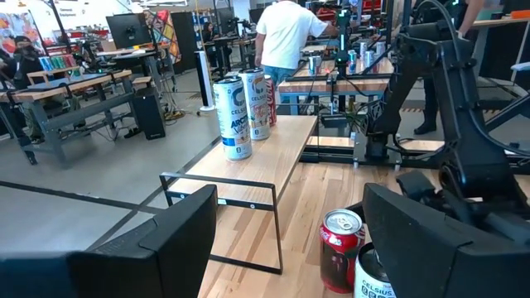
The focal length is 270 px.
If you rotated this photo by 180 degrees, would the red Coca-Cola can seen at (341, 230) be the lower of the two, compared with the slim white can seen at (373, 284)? yes
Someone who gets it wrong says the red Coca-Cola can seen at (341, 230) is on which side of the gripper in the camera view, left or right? left
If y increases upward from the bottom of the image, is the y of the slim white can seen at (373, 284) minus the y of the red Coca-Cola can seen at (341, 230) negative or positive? negative
